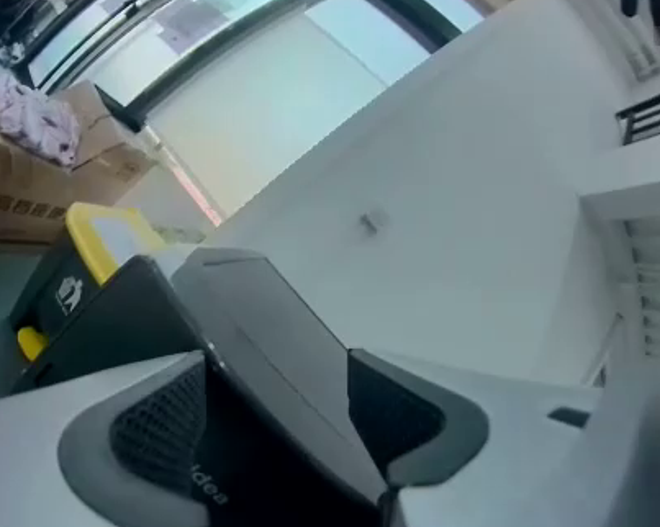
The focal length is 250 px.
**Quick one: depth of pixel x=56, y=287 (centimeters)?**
approx. 43.4 centimeters

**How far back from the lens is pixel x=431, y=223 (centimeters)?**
approx. 103.2 centimeters

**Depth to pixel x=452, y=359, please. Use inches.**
approx. 44.1 inches

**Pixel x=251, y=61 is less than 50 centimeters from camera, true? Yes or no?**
no

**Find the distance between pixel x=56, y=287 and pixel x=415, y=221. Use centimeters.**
approx. 126.9 centimeters

